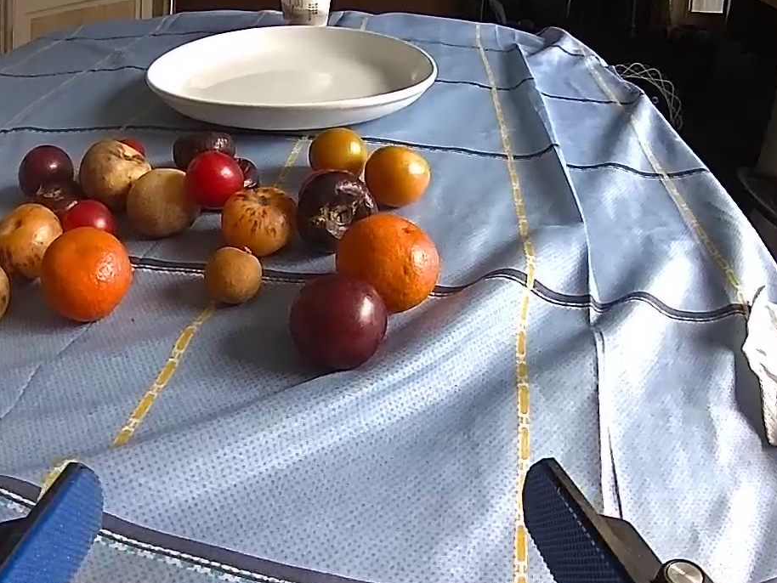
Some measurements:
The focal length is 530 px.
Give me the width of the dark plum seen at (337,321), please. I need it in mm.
40 mm

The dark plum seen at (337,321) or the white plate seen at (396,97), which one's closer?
The dark plum

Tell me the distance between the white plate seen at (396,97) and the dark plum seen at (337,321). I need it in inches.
9 in

